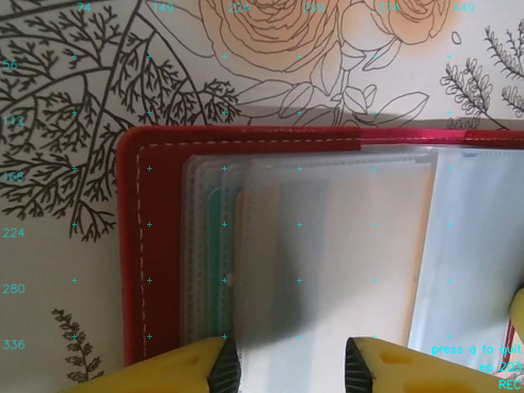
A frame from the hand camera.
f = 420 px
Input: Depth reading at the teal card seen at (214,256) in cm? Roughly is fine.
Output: By my estimate, the teal card seen at (214,256) is 9 cm from the camera.
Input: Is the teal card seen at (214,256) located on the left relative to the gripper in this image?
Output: yep
